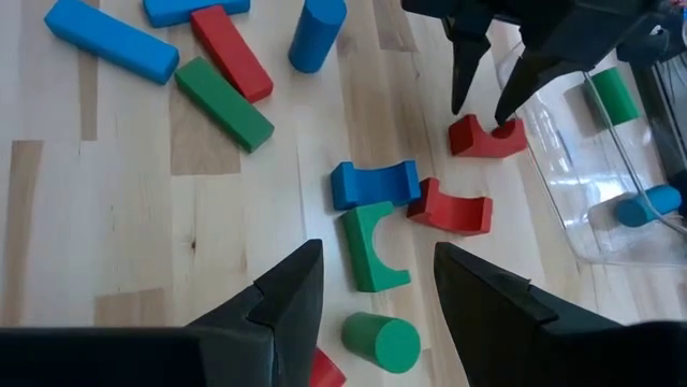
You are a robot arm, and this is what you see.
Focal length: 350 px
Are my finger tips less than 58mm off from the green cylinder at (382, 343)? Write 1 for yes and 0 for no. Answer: 0
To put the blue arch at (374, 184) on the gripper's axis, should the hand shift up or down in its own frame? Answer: down
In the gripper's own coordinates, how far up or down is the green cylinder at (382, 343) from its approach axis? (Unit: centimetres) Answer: down: 9cm
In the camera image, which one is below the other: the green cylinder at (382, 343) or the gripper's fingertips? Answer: the green cylinder at (382, 343)
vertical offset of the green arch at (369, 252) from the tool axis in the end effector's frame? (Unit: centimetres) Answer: down: 7cm
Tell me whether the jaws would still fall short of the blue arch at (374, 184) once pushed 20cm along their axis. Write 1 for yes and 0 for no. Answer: 0
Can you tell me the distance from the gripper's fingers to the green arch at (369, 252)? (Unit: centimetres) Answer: 13cm
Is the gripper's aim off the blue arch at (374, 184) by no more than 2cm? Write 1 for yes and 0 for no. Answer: 0
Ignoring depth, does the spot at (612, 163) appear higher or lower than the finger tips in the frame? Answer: higher
